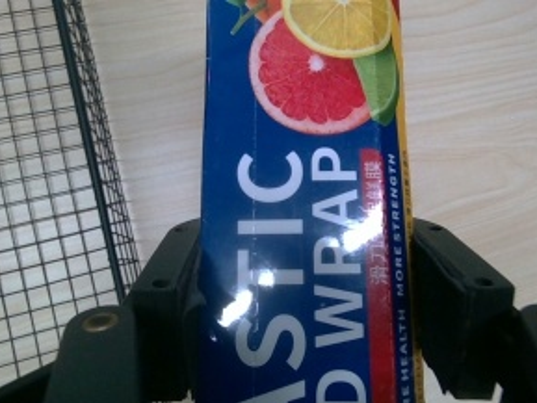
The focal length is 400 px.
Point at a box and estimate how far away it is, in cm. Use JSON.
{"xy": [311, 374], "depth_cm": 7.0}
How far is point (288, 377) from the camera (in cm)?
7.0
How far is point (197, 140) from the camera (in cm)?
25.9
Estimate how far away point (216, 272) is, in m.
0.075
